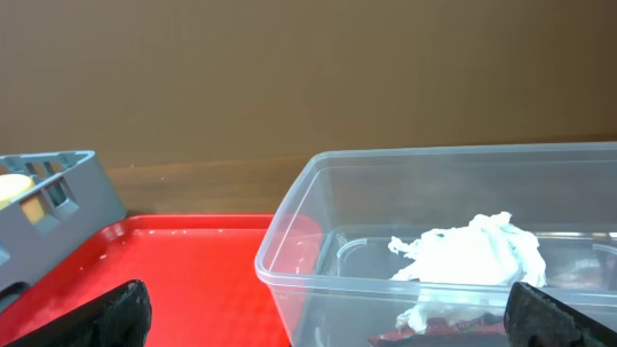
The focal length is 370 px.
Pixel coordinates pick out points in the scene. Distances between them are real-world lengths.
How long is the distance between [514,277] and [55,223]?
0.480 meters

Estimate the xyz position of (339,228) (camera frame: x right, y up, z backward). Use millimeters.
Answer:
(35, -61, -417)

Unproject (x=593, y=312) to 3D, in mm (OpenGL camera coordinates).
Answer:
(145, -71, -183)

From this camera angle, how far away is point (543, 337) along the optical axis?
0.077m

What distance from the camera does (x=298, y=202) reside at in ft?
1.044

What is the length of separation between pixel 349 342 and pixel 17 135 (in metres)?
0.785

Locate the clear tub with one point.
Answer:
[307, 257]

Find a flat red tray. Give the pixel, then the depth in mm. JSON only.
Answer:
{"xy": [171, 267], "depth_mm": 420}

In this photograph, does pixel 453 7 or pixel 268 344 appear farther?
pixel 453 7

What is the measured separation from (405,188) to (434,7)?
11.24 inches

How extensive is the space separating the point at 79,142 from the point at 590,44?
85.9 cm

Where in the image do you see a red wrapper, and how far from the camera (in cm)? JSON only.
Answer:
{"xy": [434, 326], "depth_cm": 21.8}

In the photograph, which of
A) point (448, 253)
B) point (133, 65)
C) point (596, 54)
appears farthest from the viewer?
point (133, 65)

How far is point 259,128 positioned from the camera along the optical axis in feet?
2.088

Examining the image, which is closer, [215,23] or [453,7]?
[453,7]

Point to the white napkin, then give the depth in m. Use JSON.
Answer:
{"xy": [467, 257], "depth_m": 0.299}

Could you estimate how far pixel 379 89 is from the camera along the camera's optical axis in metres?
0.569

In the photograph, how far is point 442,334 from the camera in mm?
220

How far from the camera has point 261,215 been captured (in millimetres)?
459

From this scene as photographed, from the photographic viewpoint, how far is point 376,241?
15.71 inches

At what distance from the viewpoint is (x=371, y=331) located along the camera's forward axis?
23.3cm
